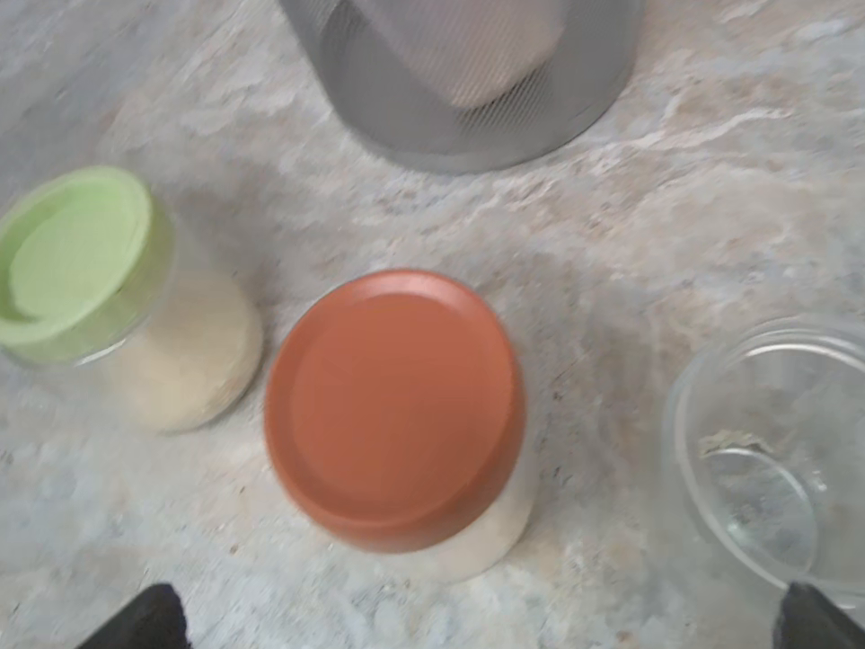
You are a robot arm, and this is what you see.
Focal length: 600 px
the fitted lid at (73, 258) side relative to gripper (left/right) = left
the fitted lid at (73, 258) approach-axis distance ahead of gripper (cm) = 15.9
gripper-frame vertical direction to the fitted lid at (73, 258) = down
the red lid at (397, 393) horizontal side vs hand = left
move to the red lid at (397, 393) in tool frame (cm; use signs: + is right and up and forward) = [-2.4, -2.9, 8.9]
